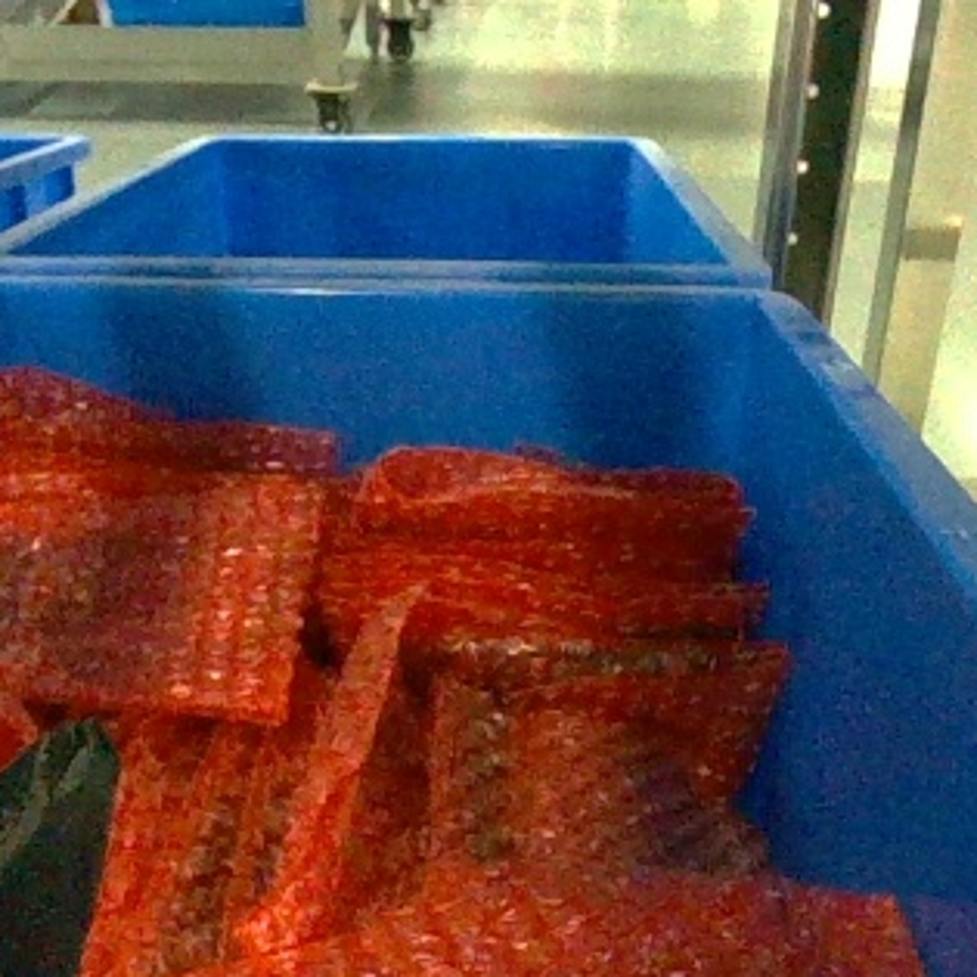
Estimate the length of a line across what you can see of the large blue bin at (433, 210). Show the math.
Actual span ≈ 34.6 cm
Endpoints: (64, 207), (721, 213)
Span in the image = √((721 − 64)² + (213 − 207)²) = 657 px
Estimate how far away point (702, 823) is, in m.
0.373
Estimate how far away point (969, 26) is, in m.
0.704
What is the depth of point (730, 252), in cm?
57.0
